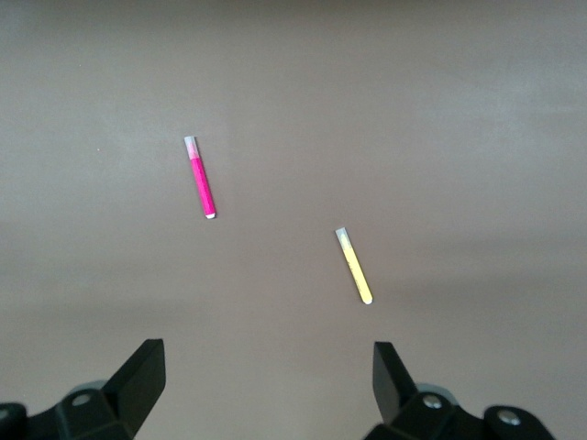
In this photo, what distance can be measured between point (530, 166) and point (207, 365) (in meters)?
0.615

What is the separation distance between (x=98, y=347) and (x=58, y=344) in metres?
0.072

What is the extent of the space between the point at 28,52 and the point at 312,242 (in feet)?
1.766

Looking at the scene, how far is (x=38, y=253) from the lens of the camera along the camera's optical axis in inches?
23.37

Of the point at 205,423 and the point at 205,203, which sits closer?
the point at 205,203

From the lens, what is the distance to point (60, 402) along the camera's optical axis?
104 millimetres

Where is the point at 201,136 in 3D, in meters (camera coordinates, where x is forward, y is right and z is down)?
(0.559, -0.149, -0.135)

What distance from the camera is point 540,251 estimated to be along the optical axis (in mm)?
559

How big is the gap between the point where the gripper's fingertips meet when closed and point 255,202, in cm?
41.8

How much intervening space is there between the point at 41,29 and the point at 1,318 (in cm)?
48.6

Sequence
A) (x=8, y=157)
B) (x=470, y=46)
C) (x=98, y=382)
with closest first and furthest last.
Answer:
1. (x=470, y=46)
2. (x=8, y=157)
3. (x=98, y=382)

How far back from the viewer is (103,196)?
57.8 cm

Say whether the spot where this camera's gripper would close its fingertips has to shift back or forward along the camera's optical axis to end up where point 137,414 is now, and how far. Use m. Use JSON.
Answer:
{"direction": "back", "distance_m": 0.039}

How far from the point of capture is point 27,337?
2.011 feet

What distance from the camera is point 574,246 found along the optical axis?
21.88 inches

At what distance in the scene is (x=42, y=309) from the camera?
0.605m

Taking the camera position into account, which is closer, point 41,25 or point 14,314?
point 41,25

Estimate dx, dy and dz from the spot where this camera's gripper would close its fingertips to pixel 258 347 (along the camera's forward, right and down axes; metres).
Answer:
(0.434, -0.053, 0.154)

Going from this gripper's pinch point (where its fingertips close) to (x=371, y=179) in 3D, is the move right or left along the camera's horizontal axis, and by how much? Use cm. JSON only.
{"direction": "right", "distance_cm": 13.0}

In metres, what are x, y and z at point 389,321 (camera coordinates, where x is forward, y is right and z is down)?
(0.584, 0.154, 0.165)

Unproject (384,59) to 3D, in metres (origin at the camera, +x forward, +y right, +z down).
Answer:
(0.534, 0.134, -0.246)

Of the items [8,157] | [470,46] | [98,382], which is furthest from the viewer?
[98,382]

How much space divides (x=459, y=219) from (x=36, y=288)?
71.3 centimetres

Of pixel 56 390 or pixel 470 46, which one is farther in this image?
pixel 56 390

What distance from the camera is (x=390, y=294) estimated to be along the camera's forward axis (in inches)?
22.77

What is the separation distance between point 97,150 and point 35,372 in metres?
0.409

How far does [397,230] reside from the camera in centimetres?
56.5
